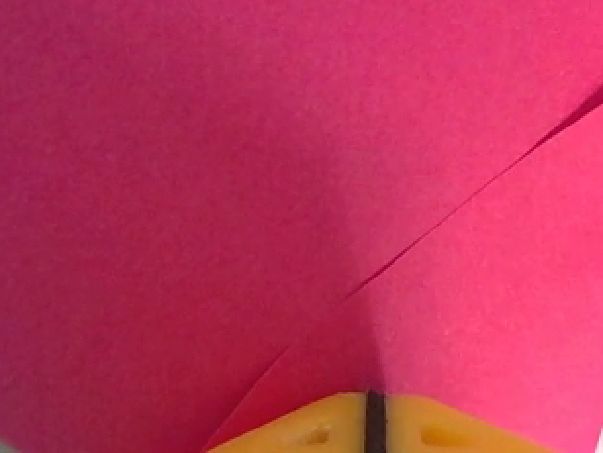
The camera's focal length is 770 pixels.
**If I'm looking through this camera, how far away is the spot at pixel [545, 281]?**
About 98 mm

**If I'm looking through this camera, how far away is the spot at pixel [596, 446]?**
About 115 mm

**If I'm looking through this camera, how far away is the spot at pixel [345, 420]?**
About 85 mm

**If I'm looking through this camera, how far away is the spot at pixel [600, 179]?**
About 96 mm

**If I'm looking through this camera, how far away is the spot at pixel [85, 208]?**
About 73 mm

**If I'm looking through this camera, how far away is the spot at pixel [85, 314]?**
About 77 mm

